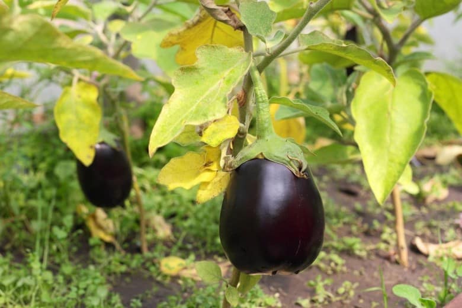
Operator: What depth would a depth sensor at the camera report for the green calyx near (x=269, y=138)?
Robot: Somewhere near 33.7 in.
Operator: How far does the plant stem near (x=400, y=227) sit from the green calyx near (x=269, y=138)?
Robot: Around 20.7 in.
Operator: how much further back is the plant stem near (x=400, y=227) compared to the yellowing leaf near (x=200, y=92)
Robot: About 19.7 in.
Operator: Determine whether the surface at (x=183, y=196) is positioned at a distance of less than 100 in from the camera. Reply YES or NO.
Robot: YES.
